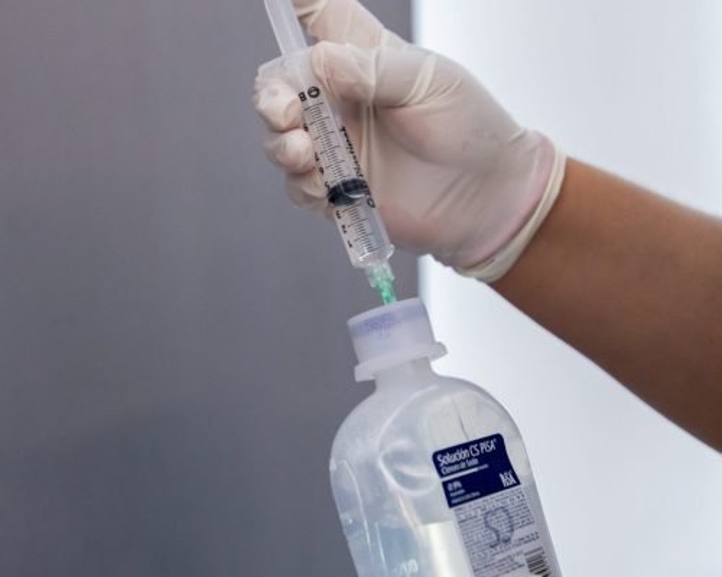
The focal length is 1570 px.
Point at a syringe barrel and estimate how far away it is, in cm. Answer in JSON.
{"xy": [335, 165], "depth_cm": 58.2}
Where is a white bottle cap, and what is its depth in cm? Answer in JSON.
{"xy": [392, 336], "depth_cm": 54.5}
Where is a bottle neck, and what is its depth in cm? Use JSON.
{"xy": [405, 374], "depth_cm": 56.1}
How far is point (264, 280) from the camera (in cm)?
71.3
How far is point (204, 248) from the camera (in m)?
0.69
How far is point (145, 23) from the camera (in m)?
0.69
